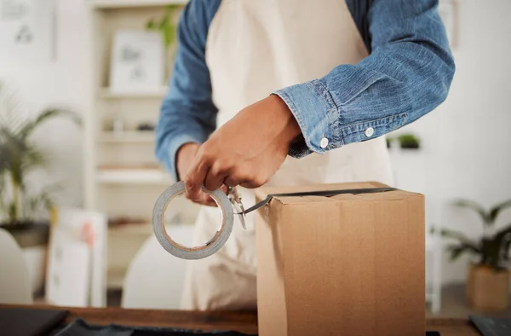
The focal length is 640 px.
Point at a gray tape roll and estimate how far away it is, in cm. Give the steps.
Location: (182, 248)
Edge pixels: (152, 220), (232, 228)
Apparent size = sqrt((232 - 152)^2 + (228 - 220)^2) = 80 px
Physical size ≈ 11.3 cm
Distance from the camera = focal length * physical size / apparent size = 640 * 11.3 / 80 = 90.4 cm
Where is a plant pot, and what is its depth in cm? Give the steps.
Location: (488, 288)
Edge pixels: (472, 264), (502, 309)
Apparent size = sqrt((502 - 472)^2 + (309 - 264)^2) = 54 px
Physical size ≈ 25.7 cm
Distance from the camera = focal length * physical size / apparent size = 640 * 25.7 / 54 = 304.6 cm
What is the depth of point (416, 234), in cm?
88.6
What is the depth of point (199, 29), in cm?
132.3
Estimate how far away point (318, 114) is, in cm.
88.3
